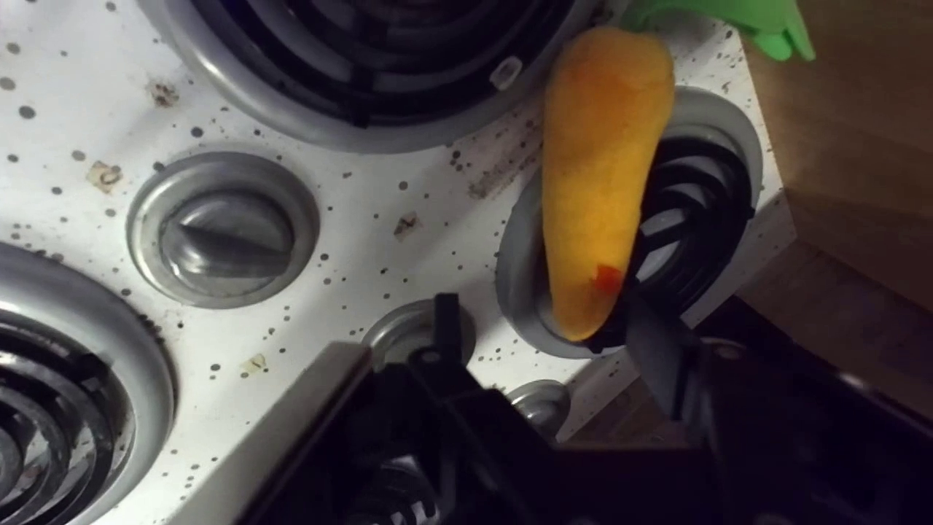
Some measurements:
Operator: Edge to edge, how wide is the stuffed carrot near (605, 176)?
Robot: The physical width of the stuffed carrot near (605, 176) comes out to 3 cm.
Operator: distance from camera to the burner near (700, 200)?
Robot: The burner near (700, 200) is at a depth of 23 cm.
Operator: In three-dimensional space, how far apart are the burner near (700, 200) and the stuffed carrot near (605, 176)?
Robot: The actual distance between the burner near (700, 200) and the stuffed carrot near (605, 176) is close to 9 cm.
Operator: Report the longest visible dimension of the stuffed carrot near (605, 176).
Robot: The overall length of the stuffed carrot near (605, 176) works out to 10 cm.
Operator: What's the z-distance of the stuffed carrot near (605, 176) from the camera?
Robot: Seen from the camera, the stuffed carrot near (605, 176) lies at a depth of 16 cm.
